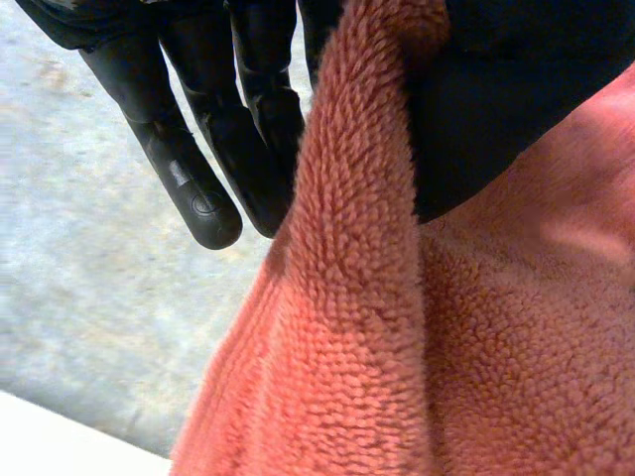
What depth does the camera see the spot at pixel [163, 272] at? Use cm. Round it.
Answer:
Approx. 47 cm
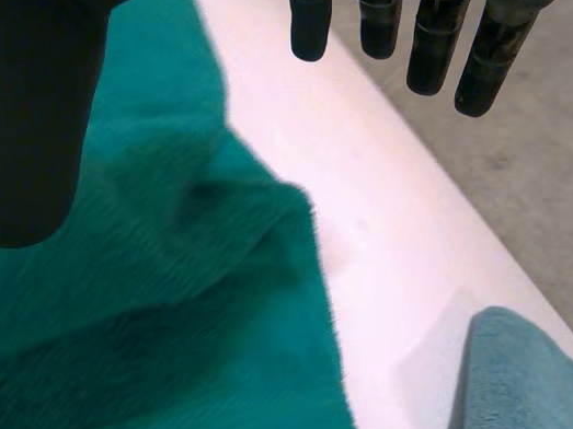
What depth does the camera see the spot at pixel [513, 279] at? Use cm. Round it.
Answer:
Approx. 57 cm
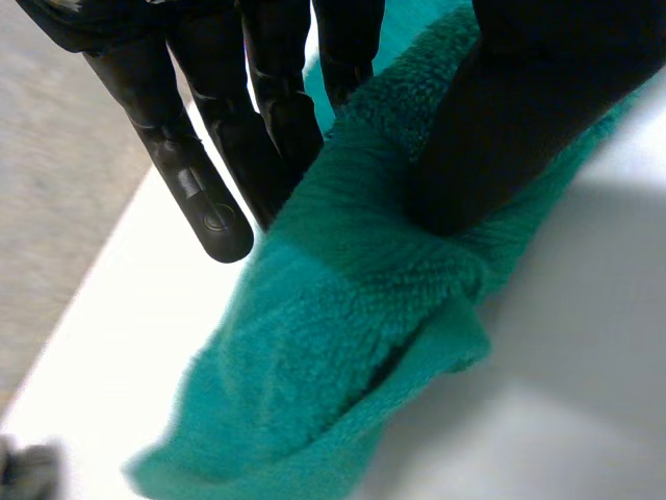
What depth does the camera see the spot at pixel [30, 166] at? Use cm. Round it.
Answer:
Approx. 50 cm
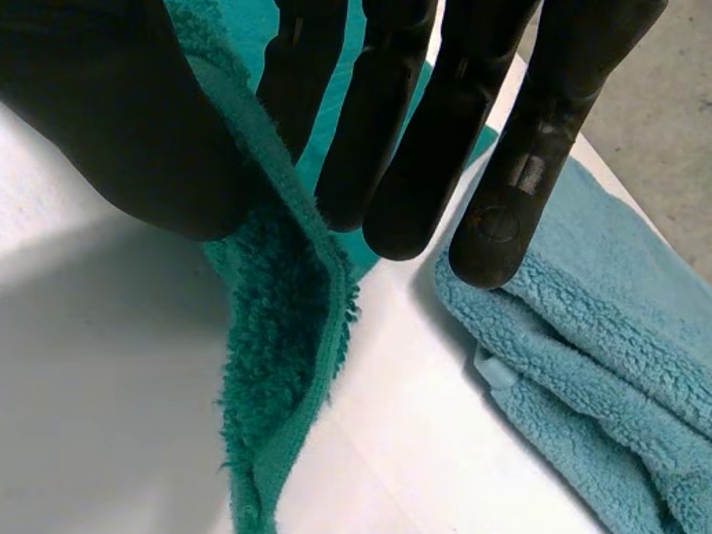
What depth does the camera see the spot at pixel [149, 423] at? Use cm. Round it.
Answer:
Approx. 16 cm
